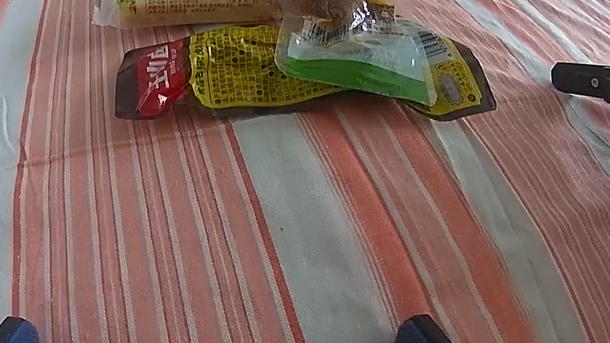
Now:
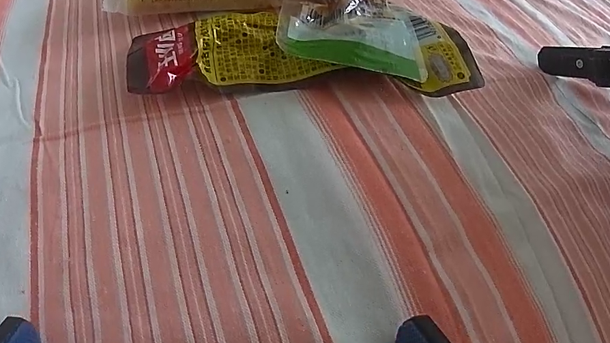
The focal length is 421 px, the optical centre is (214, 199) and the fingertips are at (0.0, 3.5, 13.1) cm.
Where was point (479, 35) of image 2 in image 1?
[490, 50]
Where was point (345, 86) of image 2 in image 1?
[348, 109]
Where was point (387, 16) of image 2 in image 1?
[395, 32]
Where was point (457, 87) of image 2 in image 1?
[468, 110]
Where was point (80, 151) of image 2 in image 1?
[65, 179]
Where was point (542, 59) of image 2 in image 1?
[556, 76]
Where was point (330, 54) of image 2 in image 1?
[333, 76]
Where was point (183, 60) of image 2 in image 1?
[175, 81]
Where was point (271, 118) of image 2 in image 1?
[267, 144]
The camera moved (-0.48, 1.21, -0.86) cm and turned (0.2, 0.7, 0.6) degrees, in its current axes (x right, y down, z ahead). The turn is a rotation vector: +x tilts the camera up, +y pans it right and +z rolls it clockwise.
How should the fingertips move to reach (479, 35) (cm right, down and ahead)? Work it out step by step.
Match in image 1: (490, 50)
Lens distortion: too large to triangulate
Depth by eye ≈ 20.9 cm
Right of the camera ≈ 16.4 cm
Down from the camera ≈ -10.2 cm
From the fingertips = (right, down, depth) − fingertips = (16.4, -10.2, 20.9) − (0.0, 3.5, 13.1) = (16.4, -13.7, 7.8) cm
Is that point where the fingertips would close? no
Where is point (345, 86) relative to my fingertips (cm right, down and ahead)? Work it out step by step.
Match in image 1: (348, 109)
Lens distortion: small
Corrected for the turn = (348, 109) rotated by (-0.2, -0.7, -0.6) degrees = (341, 110)
Shift in y = 110 − 86 = 24 px
Pixels from centre = 110 − 199 = -89 px
Depth = (focal length × move down − pixels from centre × move ahead) / shift = (421 × 1.21 − (-89) × (-0.86)) / 24 = (509.41 − 76.54) / 24 = 432.87 / 24 = 18.0 cm
Right of the camera ≈ 5.9 cm
Down from the camera ≈ -5.1 cm
From the fingertips = (right, down, depth) − fingertips = (5.9, -5.1, 18.0) − (0.0, 3.5, 13.1) = (5.9, -8.6, 4.9) cm
Is that point where the fingertips would close? no
